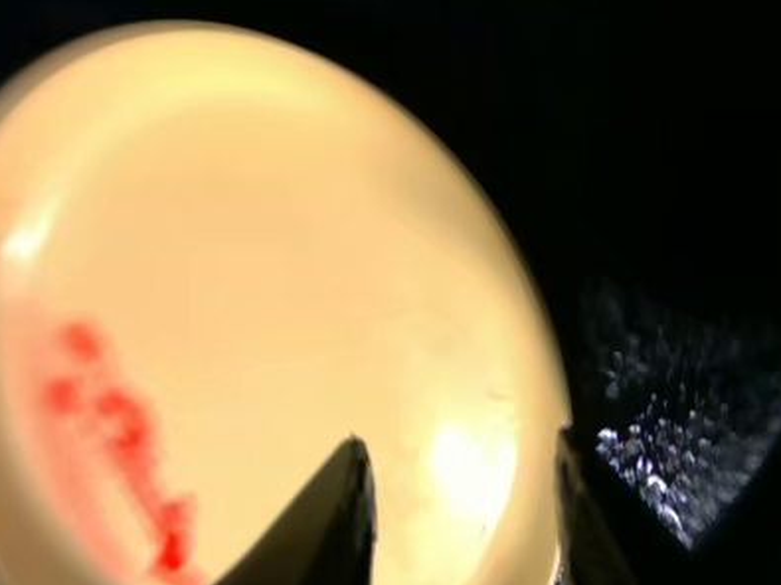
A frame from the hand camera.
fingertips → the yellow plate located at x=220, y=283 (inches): 4
